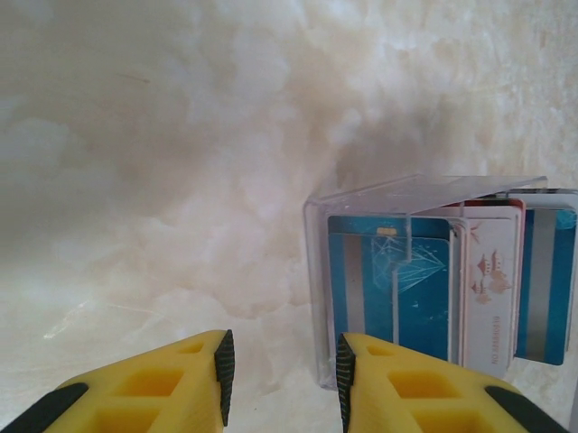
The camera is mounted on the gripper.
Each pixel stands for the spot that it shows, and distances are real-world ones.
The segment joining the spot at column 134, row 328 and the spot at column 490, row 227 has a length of 161 mm.
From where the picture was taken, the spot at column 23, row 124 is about 104 mm away.
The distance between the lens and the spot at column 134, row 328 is 131 mm.
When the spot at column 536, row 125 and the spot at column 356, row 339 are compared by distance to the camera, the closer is the spot at column 356, row 339.
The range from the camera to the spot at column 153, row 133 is 126 mm.
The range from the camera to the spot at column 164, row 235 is 133 mm.
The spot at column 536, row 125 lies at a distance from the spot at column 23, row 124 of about 392 mm.
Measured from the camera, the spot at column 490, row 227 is 165 mm away.
